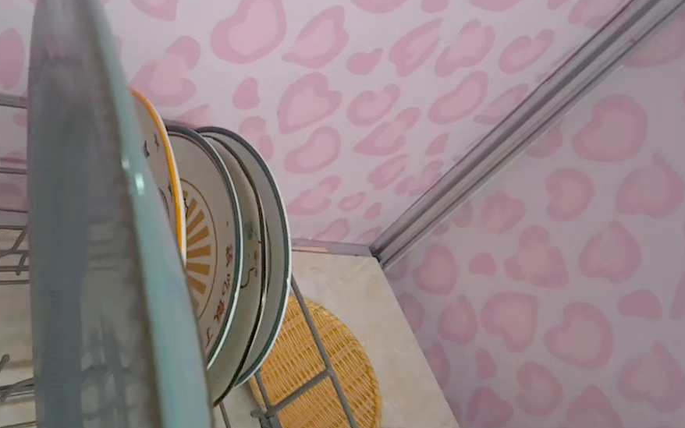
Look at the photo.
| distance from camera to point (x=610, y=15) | 68.4 centimetres |
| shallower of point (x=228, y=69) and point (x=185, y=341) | Point (x=185, y=341) |
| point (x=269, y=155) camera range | 60.9 centimetres |
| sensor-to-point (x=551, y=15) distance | 64.3 centimetres |
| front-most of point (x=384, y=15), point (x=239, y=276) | Point (x=239, y=276) |
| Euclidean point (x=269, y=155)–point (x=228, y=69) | 13.5 centimetres |
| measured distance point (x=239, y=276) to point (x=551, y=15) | 47.7 centimetres |
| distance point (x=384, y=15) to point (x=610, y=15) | 28.4 centimetres |
